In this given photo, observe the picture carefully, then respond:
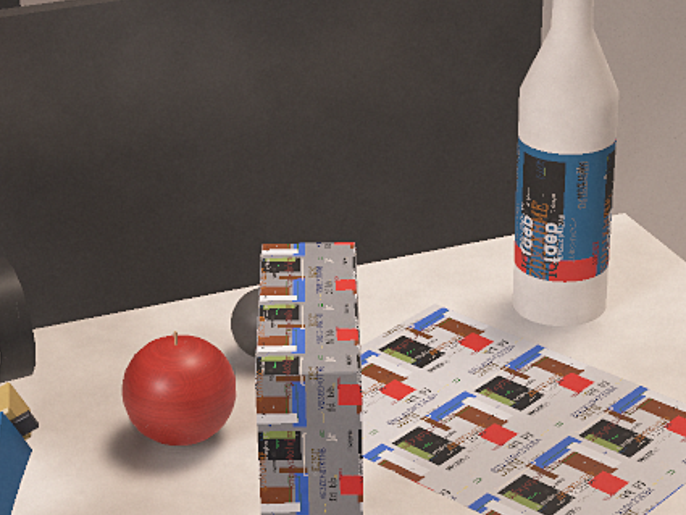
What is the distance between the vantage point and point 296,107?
1.70 m

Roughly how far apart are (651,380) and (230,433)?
0.32 meters

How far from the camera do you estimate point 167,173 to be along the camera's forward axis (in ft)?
5.49

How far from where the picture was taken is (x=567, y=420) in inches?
52.55

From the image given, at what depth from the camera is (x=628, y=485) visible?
4.133 ft

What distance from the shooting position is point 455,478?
127.0 centimetres

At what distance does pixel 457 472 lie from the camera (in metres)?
1.28

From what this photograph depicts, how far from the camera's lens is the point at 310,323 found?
1032 mm

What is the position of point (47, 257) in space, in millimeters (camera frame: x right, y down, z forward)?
(-271, 0, 1665)

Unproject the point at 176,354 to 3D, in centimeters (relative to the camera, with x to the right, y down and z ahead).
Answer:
(-11.7, 6.8, 128.1)

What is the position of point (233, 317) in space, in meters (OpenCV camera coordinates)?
(-0.085, 0.046, 1.403)

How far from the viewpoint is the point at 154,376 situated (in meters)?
1.27

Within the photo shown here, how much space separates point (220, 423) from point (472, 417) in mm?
188

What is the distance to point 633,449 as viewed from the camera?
51.15 inches
